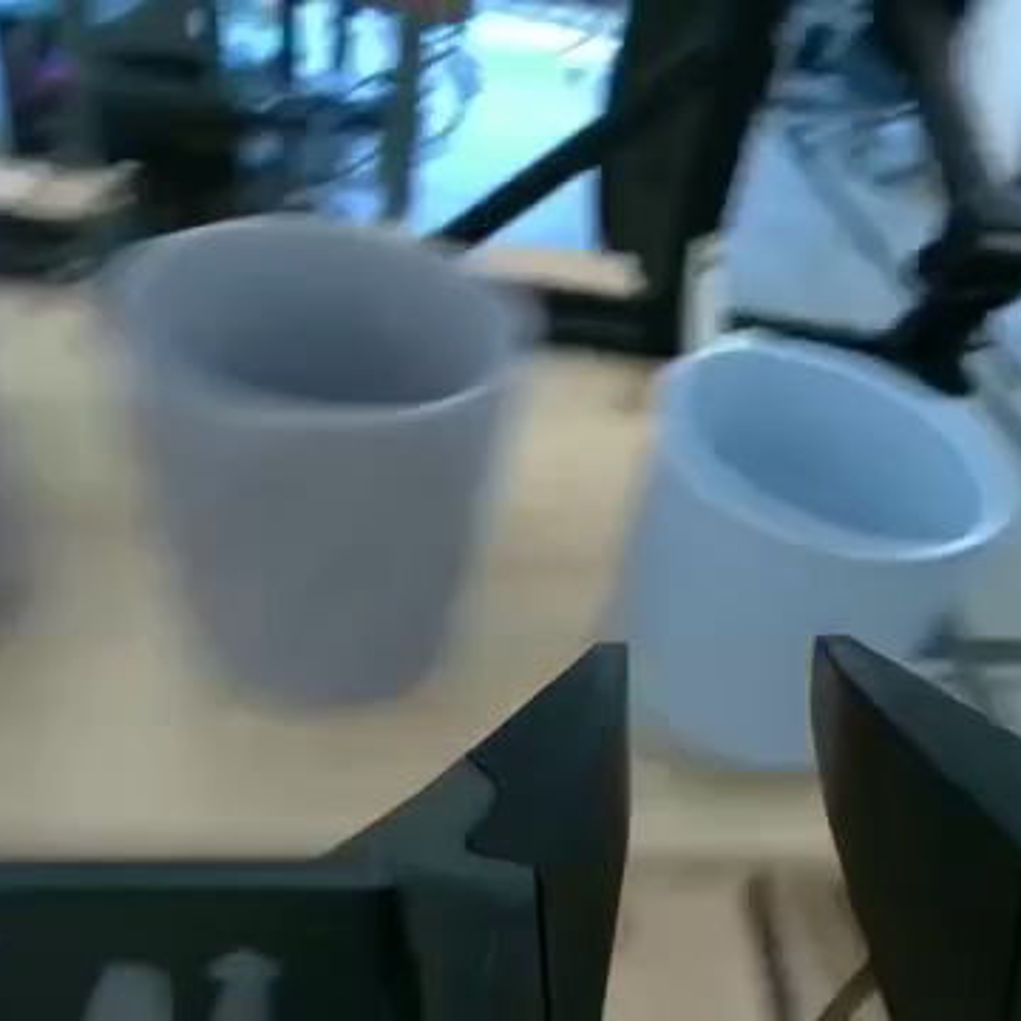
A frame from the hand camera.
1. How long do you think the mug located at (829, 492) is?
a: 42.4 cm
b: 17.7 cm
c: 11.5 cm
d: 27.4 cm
c
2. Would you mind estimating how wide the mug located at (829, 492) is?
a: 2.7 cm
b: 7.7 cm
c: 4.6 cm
b
